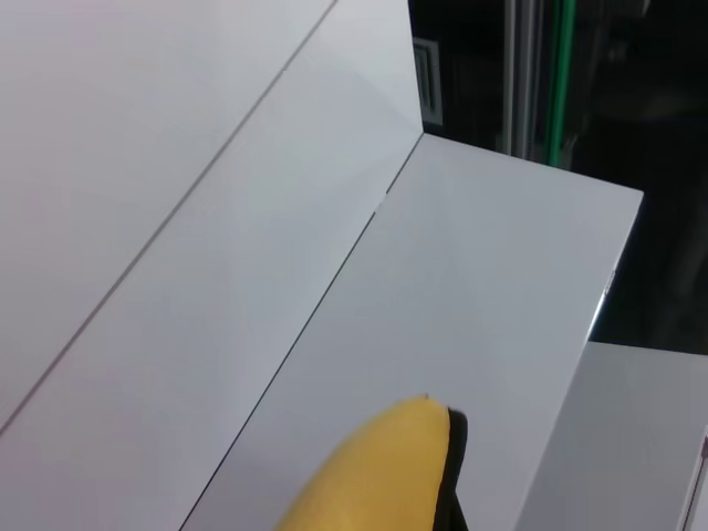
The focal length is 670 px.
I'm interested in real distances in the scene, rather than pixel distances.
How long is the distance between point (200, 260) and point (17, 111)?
278 millimetres

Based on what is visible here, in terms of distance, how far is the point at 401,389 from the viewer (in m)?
0.956

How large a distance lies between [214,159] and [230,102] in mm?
64

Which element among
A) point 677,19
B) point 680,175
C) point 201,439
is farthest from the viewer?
point 680,175

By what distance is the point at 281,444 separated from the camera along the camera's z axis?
36.48 inches

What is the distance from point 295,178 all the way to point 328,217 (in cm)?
12.1

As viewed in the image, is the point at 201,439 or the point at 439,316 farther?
the point at 439,316

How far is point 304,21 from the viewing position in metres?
0.807

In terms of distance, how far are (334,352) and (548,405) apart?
308mm

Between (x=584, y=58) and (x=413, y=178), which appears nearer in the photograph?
(x=413, y=178)

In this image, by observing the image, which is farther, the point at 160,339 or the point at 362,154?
the point at 362,154

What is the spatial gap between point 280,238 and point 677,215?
324.2 cm

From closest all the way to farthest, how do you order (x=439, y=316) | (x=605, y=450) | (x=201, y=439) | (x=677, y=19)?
1. (x=201, y=439)
2. (x=439, y=316)
3. (x=605, y=450)
4. (x=677, y=19)

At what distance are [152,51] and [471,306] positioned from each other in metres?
0.602

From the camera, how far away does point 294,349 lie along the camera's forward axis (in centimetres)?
100.2

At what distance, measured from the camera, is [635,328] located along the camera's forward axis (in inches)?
199.85

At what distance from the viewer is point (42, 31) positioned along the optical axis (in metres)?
0.522

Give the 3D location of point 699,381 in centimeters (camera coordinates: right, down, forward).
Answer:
(76.9, 24.5, 148.3)

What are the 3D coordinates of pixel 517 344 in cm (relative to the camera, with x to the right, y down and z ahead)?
(24.8, 11.0, 98.2)

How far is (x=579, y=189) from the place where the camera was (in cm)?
112.5

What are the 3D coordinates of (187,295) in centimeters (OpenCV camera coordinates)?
(-17.9, 3.0, 75.9)

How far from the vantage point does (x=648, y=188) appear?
3311 millimetres

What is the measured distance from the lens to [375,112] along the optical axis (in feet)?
3.397
